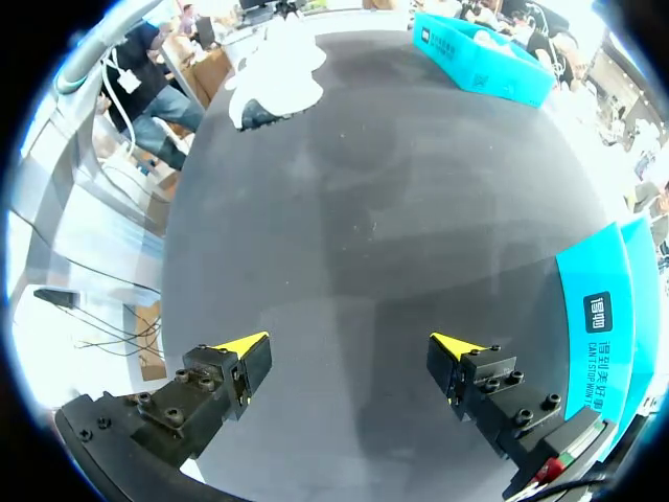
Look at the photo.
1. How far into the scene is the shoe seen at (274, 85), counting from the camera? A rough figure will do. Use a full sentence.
Looking through the camera, the shoe seen at (274, 85) is about 159 millimeters away.
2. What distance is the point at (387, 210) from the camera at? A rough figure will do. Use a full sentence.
The camera is separated from the point at (387, 210) by 274 millimeters.
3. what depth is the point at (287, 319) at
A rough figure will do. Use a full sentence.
From the viewpoint of this photo, the point at (287, 319) is 245 millimeters away.
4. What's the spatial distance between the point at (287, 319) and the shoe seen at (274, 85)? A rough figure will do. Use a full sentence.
The real-world distance between the point at (287, 319) and the shoe seen at (274, 85) is approximately 258 millimeters.
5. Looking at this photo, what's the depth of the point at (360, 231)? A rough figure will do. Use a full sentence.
Looking through the camera, the point at (360, 231) is about 269 millimeters away.
